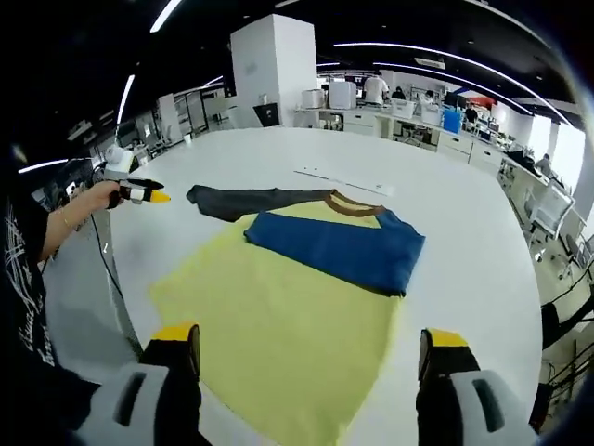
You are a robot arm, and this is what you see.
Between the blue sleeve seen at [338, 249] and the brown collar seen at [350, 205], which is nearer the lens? The blue sleeve.
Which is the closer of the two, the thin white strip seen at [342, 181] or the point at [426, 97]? The thin white strip seen at [342, 181].
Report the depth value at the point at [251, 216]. About 39.6 centimetres.
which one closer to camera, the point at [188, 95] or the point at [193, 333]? The point at [193, 333].
